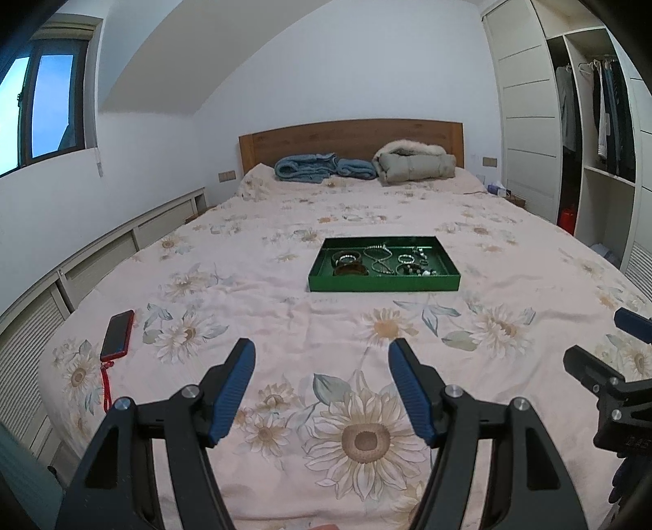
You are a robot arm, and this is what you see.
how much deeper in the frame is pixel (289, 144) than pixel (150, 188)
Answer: 0.46 m
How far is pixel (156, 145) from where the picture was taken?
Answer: 1.36 m
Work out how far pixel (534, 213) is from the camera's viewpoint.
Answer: 1.46 m
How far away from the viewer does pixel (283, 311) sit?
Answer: 0.44 m
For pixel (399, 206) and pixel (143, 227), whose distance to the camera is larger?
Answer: pixel (143, 227)
